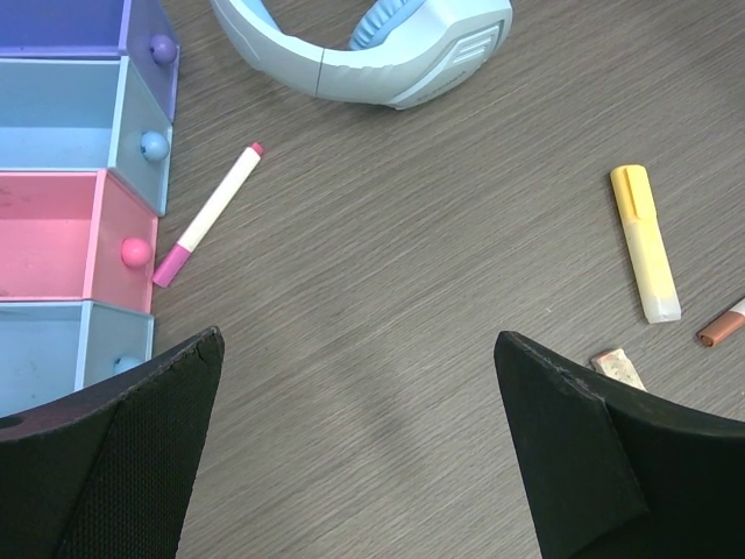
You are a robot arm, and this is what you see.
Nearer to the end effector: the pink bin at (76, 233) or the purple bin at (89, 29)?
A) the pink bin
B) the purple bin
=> A
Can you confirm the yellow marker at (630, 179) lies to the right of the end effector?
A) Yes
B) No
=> A
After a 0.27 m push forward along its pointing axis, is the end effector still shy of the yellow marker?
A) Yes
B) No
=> B
